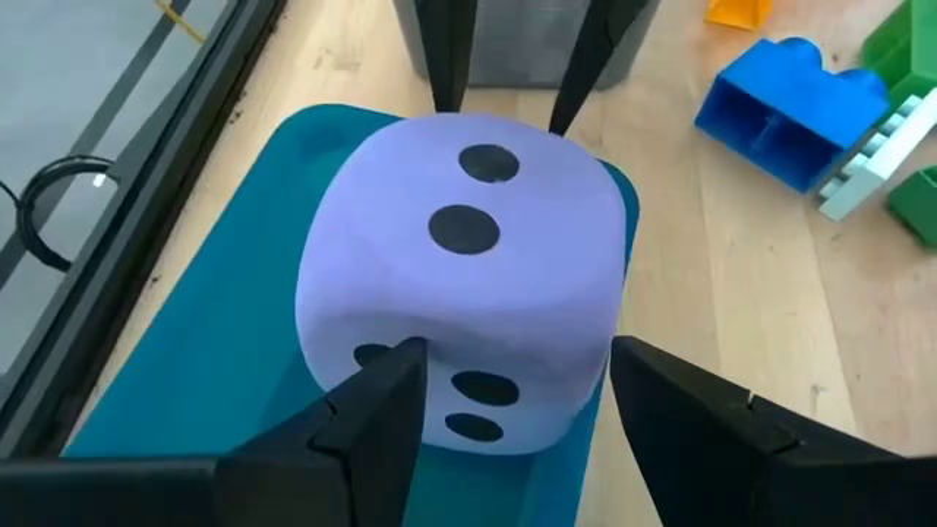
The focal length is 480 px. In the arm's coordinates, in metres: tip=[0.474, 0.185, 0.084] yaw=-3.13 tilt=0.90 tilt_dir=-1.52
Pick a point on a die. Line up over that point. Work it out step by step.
Die: pixel (463, 253)
Spot straight below the gripper: (516, 351)
Error right in the picture ≈ -0.011 m
Error up in the picture ≈ 0.015 m
Picture right, in the arm's axes = (cos(yaw), sin(yaw)) = (cos(-3.13), sin(-3.13)) = (-1.000, -0.012)
Picture up, in the arm's axes = (-sin(yaw), cos(yaw)) = (0.012, -1.000)
Move = error right · picture right + error up · picture up = -0.011 · (-1.000, -0.012) + 0.015 · (0.012, -1.000) = (0.011, -0.015) m
Goal = tip + move = (0.474, 0.185) + (0.011, -0.015) = (0.485, 0.170) m
Distance to move = √(0.011² + (-0.015)²) = 0.019 m
Lined up already (within 0.02 m)? 0.019 < 0.02, so yes
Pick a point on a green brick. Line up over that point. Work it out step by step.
Green brick: pixel (912, 198)
Spot straight below the gripper: (516, 351)
Error right in the picture ≈ 0.175 m
Error up in the picture ≈ 0.090 m
Picture right, in the arm's axes = (cos(yaw), sin(yaw)) = (cos(-3.13), sin(-3.13)) = (-1.000, -0.012)
Picture up, in the arm's axes = (-sin(yaw), cos(yaw)) = (0.012, -1.000)
Move = error right · picture right + error up · picture up = 0.175 · (-1.000, -0.012) + 0.090 · (0.012, -1.000) = (-0.174, -0.092) m
Goal = tip + move = (0.474, 0.185) + (-0.174, -0.092) = (0.300, 0.093) m
Distance to move = √((-0.174)² + (-0.092)²) = 0.197 m
Lined up already (within 0.02 m)? 0.197 ≥ 0.02, so no
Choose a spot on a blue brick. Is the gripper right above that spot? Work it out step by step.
Blue brick: pixel (788, 111)
Spot straight below the gripper: (516, 351)
Error right in the picture ≈ 0.122 m
Error up in the picture ≈ 0.122 m
Picture right, in the arm's axes = (cos(yaw), sin(yaw)) = (cos(-3.13), sin(-3.13)) = (-1.000, -0.012)
Picture up, in the arm's axes = (-sin(yaw), cos(yaw)) = (0.012, -1.000)
Move = error right · picture right + error up · picture up = 0.122 · (-1.000, -0.012) + 0.122 · (0.012, -1.000) = (-0.121, -0.123) m
Goal = tip + move = (0.474, 0.185) + (-0.121, -0.123) = (0.353, 0.062) m
Distance to move = √((-0.121)² + (-0.123)²) = 0.173 m
Lined up (within 0.02 m)? 0.173 ≥ 0.02, so no
